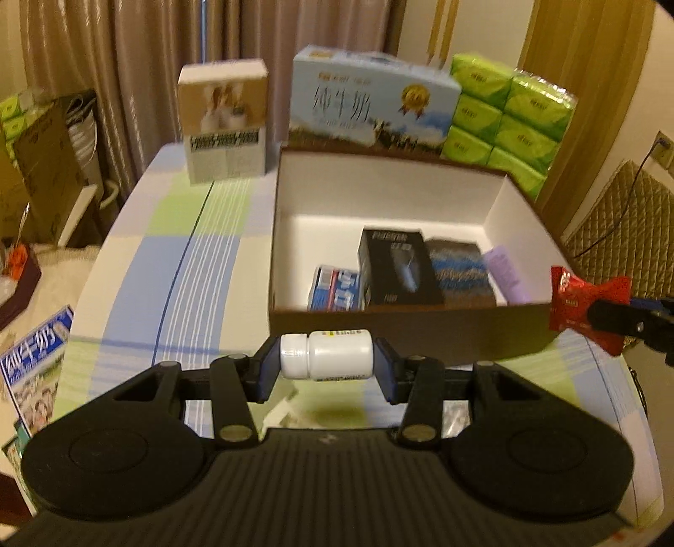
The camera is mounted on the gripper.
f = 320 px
[INFO] breadth of the white bottle: 22 mm
[INFO] the brown box @ (x=333, y=194) depth: 427 mm
[INFO] the white bottle max extent: 40 mm
